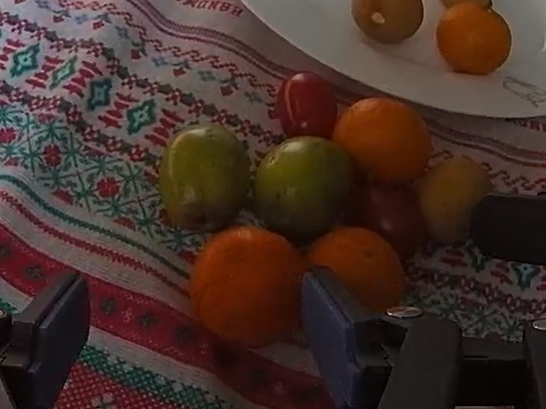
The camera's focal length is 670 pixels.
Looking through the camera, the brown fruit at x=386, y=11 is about 253 millimeters away.
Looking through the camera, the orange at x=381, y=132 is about 206 millimeters away.
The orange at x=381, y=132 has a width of 31 millimeters.
